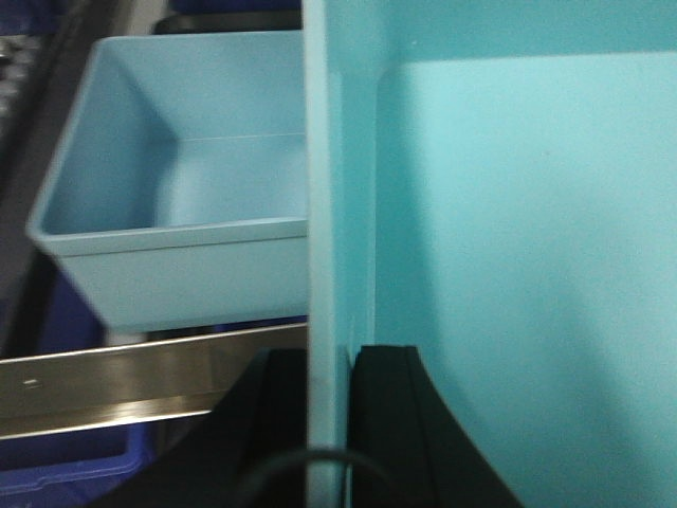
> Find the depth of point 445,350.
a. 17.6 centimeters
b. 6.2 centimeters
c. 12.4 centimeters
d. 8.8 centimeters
a
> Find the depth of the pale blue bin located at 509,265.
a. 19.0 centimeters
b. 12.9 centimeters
a
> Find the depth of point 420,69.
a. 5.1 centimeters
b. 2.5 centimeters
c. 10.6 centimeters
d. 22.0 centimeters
d
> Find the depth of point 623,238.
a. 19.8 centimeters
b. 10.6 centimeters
a
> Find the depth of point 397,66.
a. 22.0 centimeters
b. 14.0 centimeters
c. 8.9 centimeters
a
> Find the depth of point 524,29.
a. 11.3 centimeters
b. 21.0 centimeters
b
